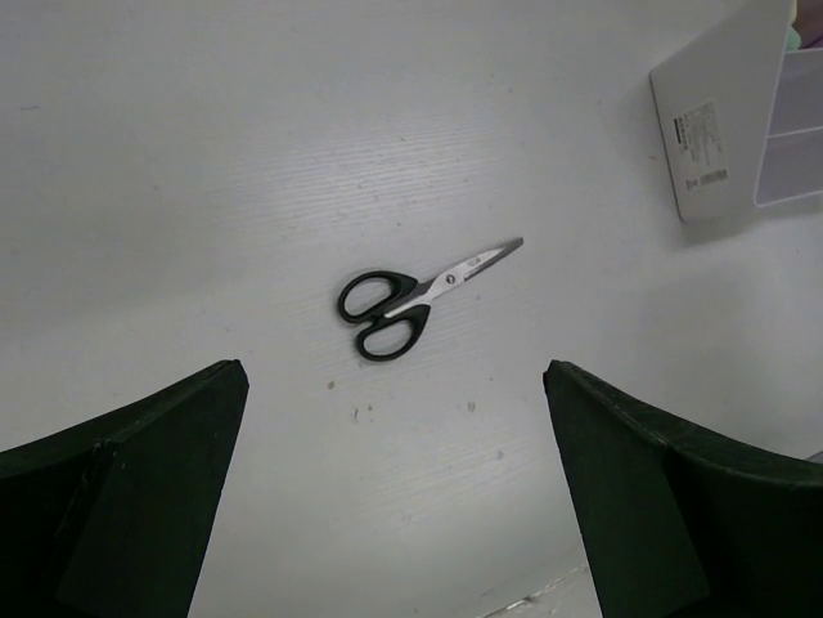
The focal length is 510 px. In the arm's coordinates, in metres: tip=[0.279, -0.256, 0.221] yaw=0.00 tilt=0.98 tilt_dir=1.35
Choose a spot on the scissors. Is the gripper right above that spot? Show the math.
Scissors: pixel (406, 303)
Spot straight below the gripper: (313, 357)
Gap right in the image: about 0.067 m
Gap up in the image: about 0.039 m
Image right, in the arm's axes = (cos(yaw), sin(yaw)) = (cos(0.00), sin(0.00)) = (1.000, 0.000)
Image up, in the arm's axes = (-sin(yaw), cos(yaw)) = (0.000, 1.000)
Move = gap right * image right + gap up * image up = 0.067 * (1.000, 0.000) + 0.039 * (0.000, 1.000) = (0.067, 0.039) m
New position = tip + move = (0.279, -0.256) + (0.067, 0.039) = (0.346, -0.217) m
Distance to move = sqrt(0.067^2 + 0.039^2) = 0.078 m
Lined up (within 0.02 m)? 0.078 >= 0.02, so no
